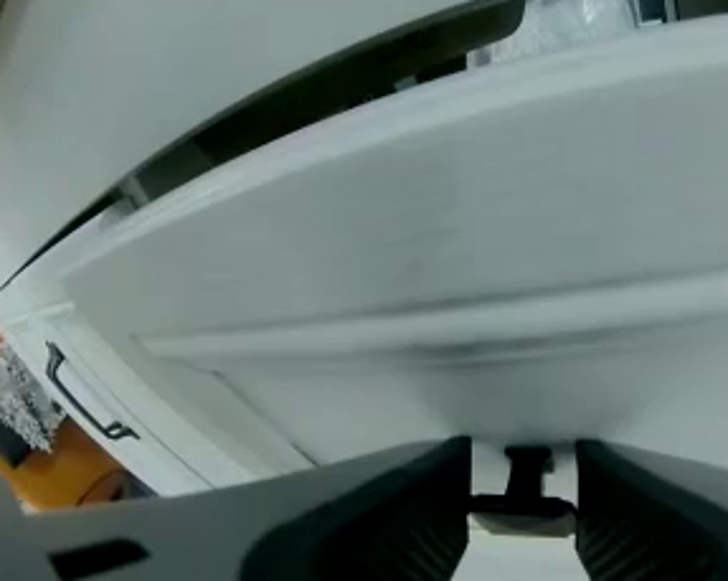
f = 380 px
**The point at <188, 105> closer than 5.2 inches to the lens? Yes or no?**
yes

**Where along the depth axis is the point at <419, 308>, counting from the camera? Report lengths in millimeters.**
92 millimeters

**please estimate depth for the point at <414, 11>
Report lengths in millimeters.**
54 millimeters

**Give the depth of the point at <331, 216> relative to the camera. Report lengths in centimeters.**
8.6 centimeters

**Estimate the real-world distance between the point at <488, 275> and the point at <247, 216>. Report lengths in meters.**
0.060 meters

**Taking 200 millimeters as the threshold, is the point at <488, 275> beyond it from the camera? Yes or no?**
no

